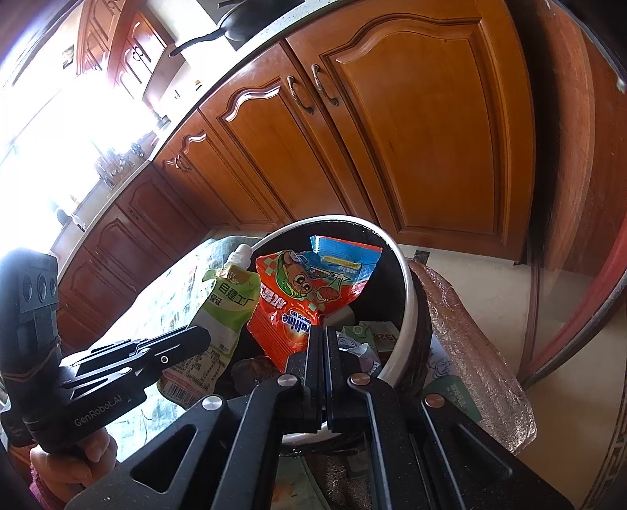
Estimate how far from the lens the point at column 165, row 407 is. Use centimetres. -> It's about 19.4 cm away.
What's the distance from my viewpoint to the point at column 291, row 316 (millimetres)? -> It's about 131 mm away.
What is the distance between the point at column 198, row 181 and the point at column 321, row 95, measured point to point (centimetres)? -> About 89.3 cm.
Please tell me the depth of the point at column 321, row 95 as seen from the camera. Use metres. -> 0.435 m or so.
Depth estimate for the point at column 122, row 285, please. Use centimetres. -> 116.4 cm, roughly.
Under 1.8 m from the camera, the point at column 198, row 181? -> yes
